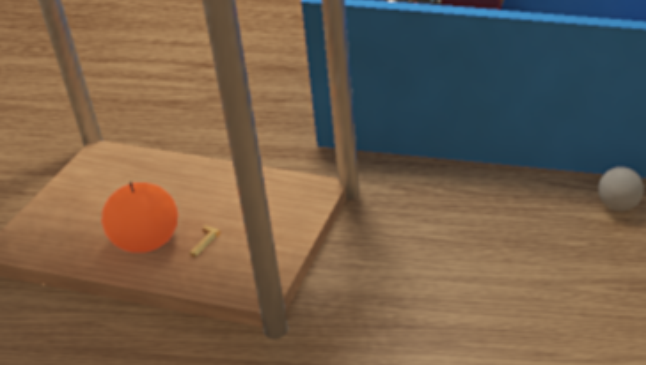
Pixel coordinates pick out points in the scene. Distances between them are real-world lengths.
How far apart, point to point, are the spot at <325, 18> and the spot at <377, 101>? Answer: roughly 0.157 m
Quick one: how much further out is the spot at <549, 4> than the spot at <96, 188>? Answer: roughly 0.138 m
From where this photo was taken, how far away is the spot at <325, 18>? Answer: roughly 0.732 m
Can you measure the spot at <552, 238> to the spot at <304, 130>? Answer: roughly 0.310 m
